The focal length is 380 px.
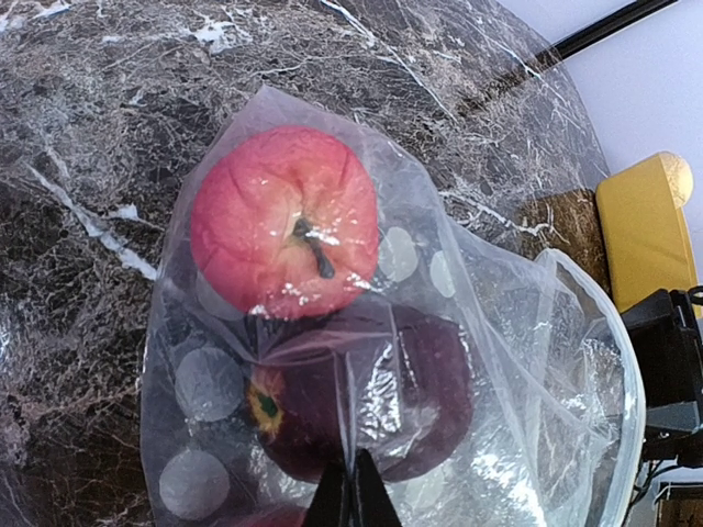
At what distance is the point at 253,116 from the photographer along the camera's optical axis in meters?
0.170

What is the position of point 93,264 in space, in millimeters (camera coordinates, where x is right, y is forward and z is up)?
(-93, 121, 0)

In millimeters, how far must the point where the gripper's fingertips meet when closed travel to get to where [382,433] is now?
13

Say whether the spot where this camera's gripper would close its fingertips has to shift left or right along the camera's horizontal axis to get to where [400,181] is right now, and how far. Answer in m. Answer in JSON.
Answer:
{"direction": "right", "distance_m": 0.032}

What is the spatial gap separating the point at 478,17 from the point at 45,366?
0.524m

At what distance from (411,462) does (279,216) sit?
0.079m

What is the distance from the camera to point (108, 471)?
0.347 ft

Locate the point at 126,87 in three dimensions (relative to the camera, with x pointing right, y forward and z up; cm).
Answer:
(-9.8, 13.9, 8.1)

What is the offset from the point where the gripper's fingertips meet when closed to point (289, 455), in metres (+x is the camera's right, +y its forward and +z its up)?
(-0.017, 0.002, 0.002)

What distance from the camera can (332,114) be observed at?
20.1 cm

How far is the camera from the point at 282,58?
19.2 centimetres

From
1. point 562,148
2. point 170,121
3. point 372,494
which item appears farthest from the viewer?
point 562,148

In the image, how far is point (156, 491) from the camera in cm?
11.3

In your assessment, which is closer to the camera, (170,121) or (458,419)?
(458,419)

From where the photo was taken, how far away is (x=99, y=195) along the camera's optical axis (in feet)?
0.414

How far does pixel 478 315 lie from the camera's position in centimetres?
22.4

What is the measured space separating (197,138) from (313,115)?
2.60 inches

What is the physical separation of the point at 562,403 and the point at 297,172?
0.266 m

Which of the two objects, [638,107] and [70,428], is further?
[638,107]

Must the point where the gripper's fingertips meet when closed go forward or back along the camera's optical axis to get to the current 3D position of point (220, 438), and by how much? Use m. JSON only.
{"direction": "forward", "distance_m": 0.036}

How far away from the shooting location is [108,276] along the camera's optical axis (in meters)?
0.123

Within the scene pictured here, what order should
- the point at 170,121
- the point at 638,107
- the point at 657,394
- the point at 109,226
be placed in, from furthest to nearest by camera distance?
the point at 638,107
the point at 657,394
the point at 170,121
the point at 109,226

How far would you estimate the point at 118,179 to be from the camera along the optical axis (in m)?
0.132

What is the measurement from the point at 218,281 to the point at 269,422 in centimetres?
4.2

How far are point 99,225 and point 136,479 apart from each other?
0.098 m

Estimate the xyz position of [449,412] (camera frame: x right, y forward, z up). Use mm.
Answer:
(32, 105, -44)

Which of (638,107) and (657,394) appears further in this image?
(638,107)
